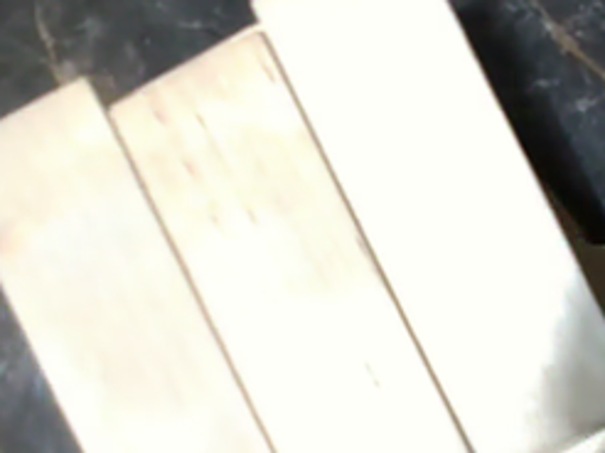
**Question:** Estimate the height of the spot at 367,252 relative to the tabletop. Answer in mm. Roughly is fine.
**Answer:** approx. 72 mm

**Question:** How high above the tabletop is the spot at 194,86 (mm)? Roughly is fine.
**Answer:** approx. 72 mm

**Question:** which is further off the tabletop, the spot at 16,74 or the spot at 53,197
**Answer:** the spot at 53,197

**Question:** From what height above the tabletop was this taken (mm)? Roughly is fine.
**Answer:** approx. 225 mm

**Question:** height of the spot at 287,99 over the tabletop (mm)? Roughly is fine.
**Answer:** approx. 72 mm

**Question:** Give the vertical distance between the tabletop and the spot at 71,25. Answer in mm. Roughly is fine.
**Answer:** approx. 0 mm

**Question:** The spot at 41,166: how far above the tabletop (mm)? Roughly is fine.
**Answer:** approx. 72 mm

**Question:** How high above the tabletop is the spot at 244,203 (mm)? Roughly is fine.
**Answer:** approx. 72 mm

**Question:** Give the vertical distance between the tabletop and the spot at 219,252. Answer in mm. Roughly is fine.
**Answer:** approx. 72 mm

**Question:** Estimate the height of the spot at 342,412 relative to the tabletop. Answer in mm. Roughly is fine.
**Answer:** approx. 72 mm

